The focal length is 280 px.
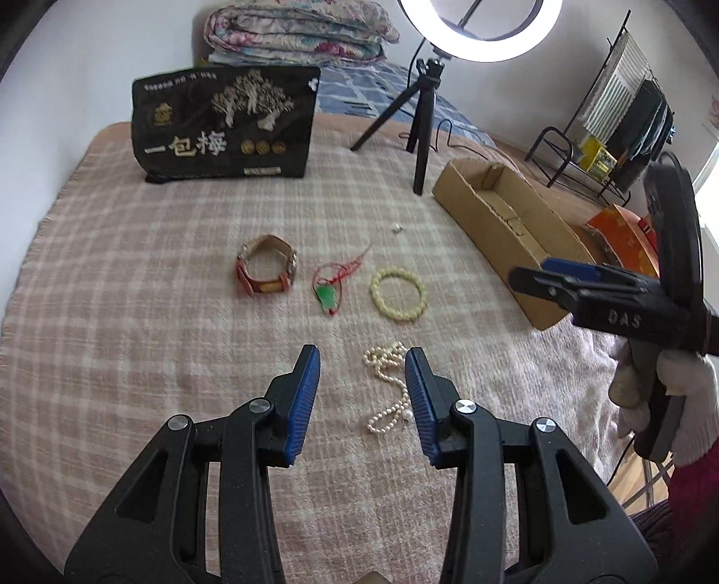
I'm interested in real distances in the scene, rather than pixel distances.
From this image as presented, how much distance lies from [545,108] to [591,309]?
2.358 meters

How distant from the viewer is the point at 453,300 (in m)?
0.283

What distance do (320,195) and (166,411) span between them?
0.287m

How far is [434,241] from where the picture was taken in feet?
1.084

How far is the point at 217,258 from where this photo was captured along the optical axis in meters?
0.241

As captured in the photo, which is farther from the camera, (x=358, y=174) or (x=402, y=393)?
(x=358, y=174)

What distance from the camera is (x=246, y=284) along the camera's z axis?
223 mm

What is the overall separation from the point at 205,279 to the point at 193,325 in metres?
0.047

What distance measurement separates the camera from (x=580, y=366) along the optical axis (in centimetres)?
27.5

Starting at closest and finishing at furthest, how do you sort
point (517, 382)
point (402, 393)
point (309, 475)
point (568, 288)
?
point (568, 288)
point (309, 475)
point (402, 393)
point (517, 382)

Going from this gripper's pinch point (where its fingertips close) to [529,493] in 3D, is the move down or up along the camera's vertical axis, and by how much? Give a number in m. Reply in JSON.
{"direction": "down", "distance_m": 0.021}

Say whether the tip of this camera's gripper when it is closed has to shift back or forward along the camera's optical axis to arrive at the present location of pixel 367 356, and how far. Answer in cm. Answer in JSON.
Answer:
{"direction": "forward", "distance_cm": 9.5}

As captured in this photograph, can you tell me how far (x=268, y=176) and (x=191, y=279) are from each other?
0.176m

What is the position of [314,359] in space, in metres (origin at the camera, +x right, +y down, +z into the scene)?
(-0.019, 0.031, 0.109)

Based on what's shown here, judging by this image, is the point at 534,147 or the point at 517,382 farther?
the point at 534,147

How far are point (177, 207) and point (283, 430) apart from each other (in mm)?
301

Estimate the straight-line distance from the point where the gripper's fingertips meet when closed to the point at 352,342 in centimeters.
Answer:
10.1

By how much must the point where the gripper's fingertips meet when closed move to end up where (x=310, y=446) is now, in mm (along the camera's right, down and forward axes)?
(-36, 85, 45)

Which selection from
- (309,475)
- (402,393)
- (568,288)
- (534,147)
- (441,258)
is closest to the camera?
(568,288)

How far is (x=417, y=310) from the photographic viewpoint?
261mm

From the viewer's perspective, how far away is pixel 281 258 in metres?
0.262

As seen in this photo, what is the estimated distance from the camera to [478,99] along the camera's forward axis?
1.465m

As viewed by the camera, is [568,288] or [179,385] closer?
[568,288]

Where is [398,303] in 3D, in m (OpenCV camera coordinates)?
(0.036, 0.019, 0.264)

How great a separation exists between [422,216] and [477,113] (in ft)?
5.945

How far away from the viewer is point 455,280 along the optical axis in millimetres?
300

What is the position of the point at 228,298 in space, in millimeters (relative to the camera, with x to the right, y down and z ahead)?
(-115, 14, 223)
